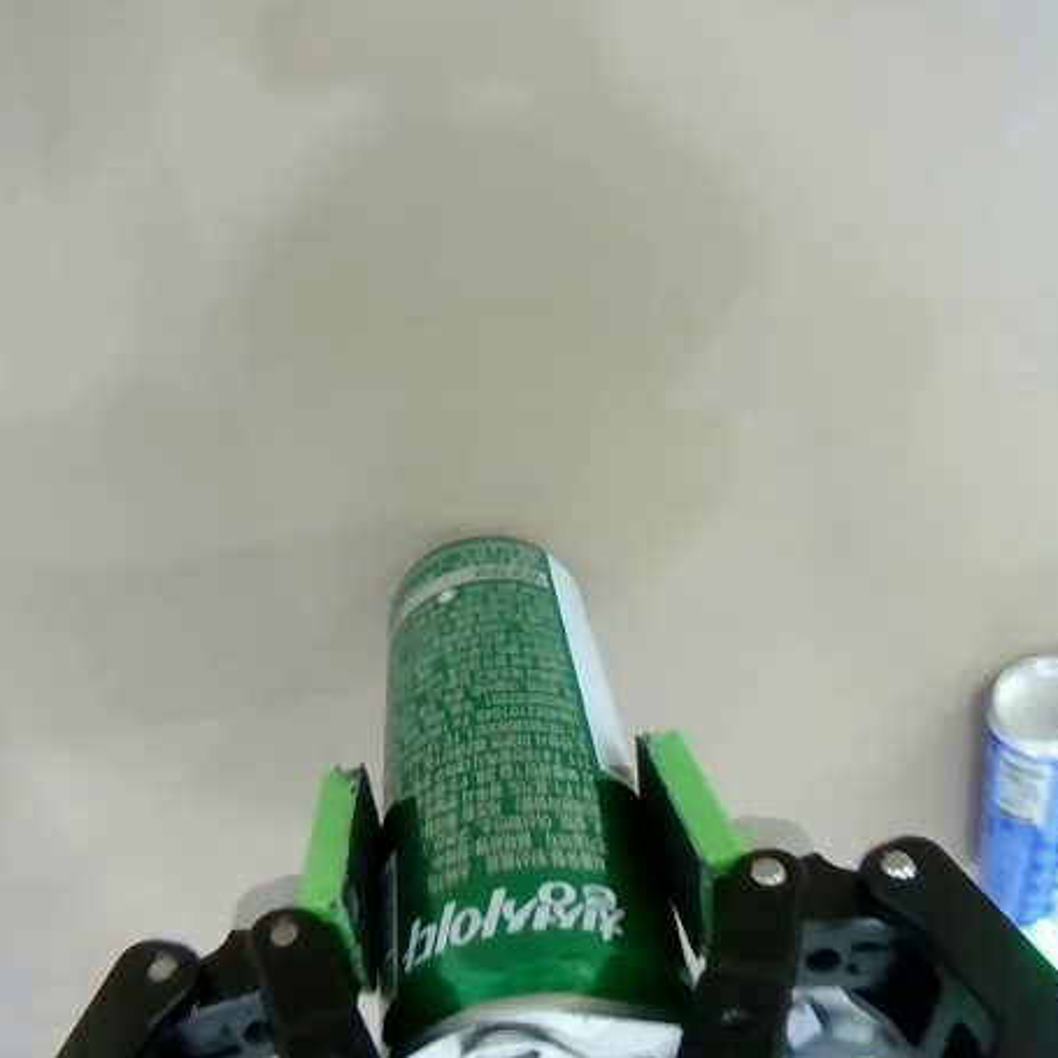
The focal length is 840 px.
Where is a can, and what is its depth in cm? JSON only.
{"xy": [533, 961], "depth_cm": 9.9}
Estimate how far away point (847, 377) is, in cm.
22.5
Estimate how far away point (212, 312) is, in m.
0.20
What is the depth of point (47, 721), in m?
0.24
